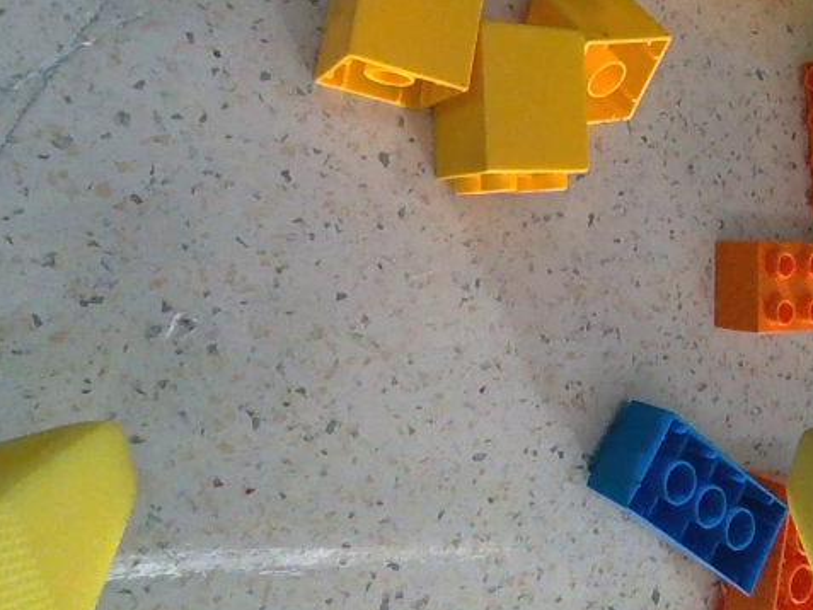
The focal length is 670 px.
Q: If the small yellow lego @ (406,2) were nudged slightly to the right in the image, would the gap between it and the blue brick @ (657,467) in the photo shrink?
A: yes
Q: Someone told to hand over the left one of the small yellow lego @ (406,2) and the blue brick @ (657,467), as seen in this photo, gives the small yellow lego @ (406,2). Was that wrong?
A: no
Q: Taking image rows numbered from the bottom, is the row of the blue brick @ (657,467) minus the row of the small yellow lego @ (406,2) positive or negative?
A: negative
